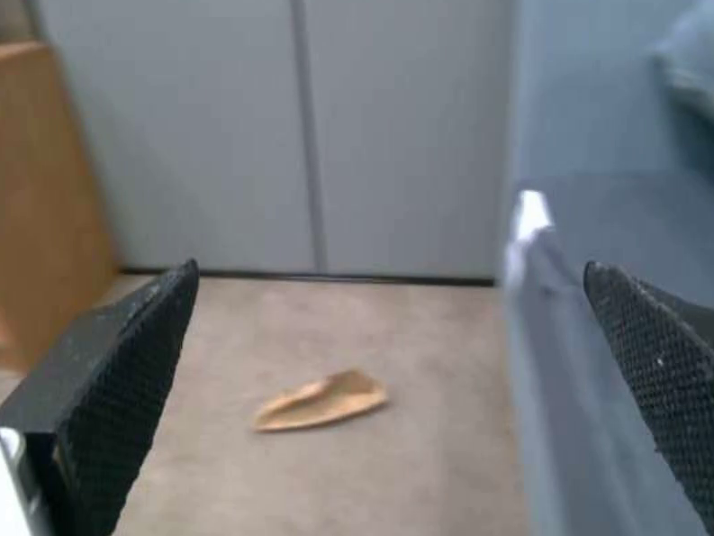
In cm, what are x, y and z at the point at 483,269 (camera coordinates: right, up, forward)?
(28.7, -0.3, 99.9)

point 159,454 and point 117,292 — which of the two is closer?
point 159,454

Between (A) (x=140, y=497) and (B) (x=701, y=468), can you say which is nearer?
(B) (x=701, y=468)

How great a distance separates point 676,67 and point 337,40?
54.3 cm

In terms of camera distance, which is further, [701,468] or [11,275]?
[11,275]

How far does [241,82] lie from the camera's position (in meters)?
0.90

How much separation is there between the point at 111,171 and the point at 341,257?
578 mm

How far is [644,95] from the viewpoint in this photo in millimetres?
590

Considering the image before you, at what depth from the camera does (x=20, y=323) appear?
870mm

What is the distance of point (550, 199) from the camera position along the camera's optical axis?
55.6 cm

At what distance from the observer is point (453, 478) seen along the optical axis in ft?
2.19

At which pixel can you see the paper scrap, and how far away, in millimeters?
(320, 400), 777 millimeters

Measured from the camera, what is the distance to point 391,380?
82.6 cm

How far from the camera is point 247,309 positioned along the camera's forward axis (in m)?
1.02

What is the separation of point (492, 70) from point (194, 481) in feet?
2.43

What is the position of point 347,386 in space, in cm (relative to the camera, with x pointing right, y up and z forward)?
(-1.6, -15.8, 78.4)

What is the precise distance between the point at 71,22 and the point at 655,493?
1116 mm

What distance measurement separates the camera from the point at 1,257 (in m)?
0.82
